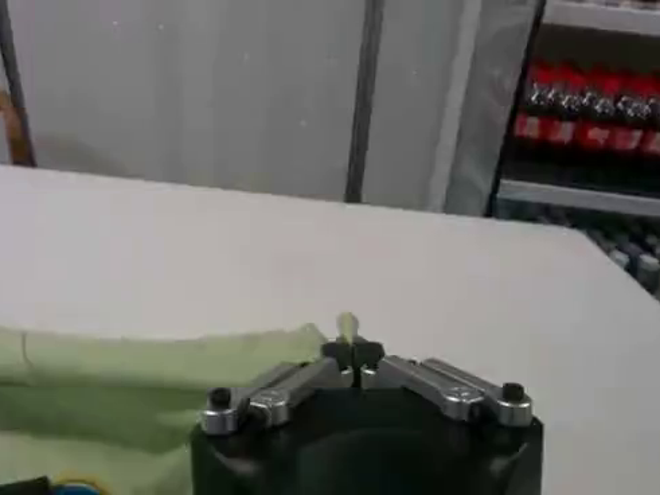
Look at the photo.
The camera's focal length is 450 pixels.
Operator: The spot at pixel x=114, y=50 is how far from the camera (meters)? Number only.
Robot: 1.545
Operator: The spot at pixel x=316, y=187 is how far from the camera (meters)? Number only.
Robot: 1.693
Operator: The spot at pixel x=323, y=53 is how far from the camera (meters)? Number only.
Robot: 1.499
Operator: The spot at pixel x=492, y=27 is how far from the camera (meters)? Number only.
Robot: 1.088
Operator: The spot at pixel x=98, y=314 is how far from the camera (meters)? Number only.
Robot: 0.335
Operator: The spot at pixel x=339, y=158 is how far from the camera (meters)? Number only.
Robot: 1.639
